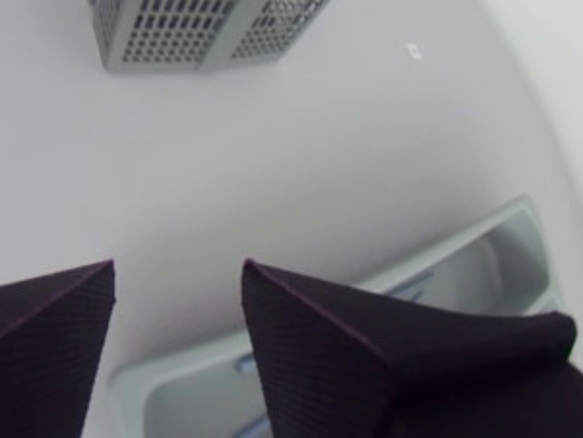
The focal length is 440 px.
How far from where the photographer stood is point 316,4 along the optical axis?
26.0 centimetres

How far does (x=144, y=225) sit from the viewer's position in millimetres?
239

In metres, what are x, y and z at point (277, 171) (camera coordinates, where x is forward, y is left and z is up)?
(0.298, 0.009, 0.032)

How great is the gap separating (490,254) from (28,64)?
40.8 cm

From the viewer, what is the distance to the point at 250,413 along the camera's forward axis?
0.24 m

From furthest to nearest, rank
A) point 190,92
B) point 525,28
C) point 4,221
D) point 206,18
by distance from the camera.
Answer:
point 525,28
point 190,92
point 206,18
point 4,221

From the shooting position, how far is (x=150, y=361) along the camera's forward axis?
188mm

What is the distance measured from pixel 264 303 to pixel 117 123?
197mm

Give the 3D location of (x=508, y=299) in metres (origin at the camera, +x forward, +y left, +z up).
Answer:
(0.361, -0.199, -0.076)

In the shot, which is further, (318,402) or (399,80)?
(399,80)

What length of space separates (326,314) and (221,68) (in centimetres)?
26.9

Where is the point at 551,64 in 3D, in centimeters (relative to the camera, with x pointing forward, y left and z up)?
(55.3, -40.6, 20.4)

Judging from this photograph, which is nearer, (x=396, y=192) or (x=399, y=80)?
(x=396, y=192)

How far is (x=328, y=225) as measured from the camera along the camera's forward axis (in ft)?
1.01

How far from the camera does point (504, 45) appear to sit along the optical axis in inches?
23.32

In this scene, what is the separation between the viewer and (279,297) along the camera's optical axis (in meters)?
0.09

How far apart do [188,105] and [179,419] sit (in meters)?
0.20

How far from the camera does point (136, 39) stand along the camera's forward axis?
8.90 inches

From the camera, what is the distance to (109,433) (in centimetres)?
19.8

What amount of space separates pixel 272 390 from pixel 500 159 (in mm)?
453

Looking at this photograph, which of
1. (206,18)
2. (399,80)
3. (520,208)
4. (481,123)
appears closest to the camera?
(206,18)

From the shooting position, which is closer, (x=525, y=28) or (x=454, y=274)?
(x=454, y=274)

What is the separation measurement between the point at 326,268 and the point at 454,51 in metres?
0.35
